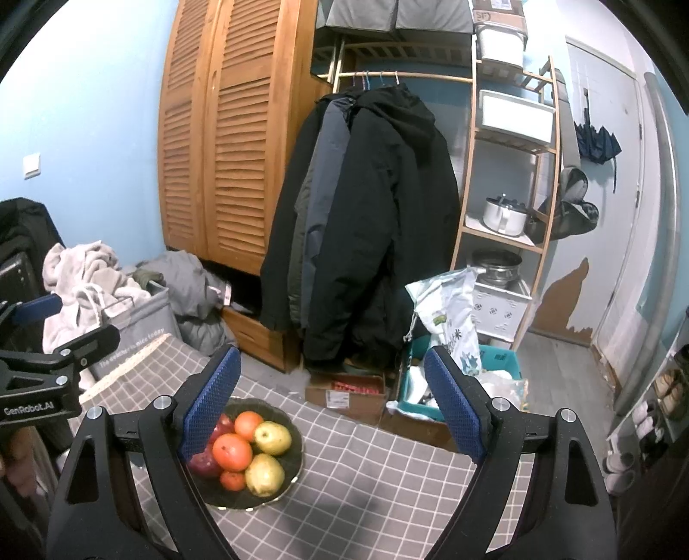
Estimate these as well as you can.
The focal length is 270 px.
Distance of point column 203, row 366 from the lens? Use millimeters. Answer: Roughly 567 mm
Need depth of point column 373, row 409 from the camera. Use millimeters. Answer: Roughly 804 mm
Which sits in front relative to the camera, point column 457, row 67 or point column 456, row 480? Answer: Point column 456, row 480
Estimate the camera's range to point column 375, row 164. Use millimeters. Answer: Roughly 586 mm
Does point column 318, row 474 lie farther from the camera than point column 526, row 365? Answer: Nope
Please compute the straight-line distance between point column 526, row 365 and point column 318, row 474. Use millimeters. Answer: Roughly 1338 mm
